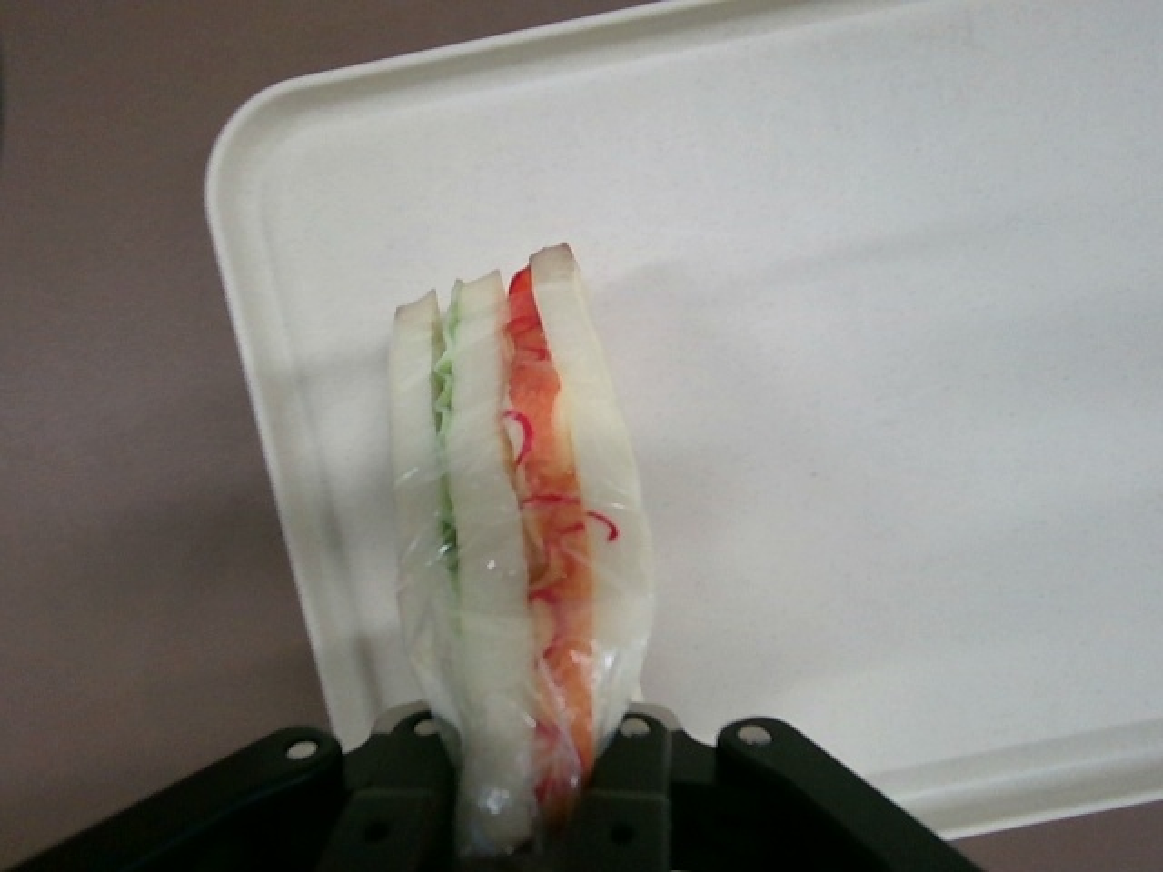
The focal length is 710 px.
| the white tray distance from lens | 218 mm |
